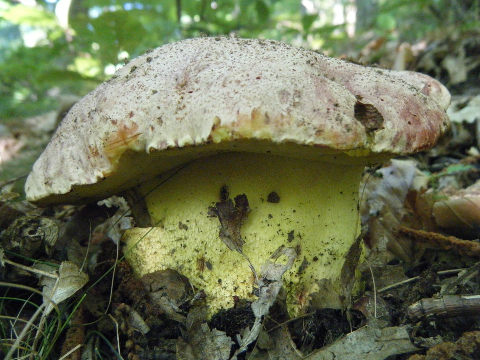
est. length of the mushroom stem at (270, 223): 7.6 centimetres.
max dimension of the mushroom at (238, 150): 12.8 centimetres.
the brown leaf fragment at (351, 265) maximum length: 2.3 centimetres.
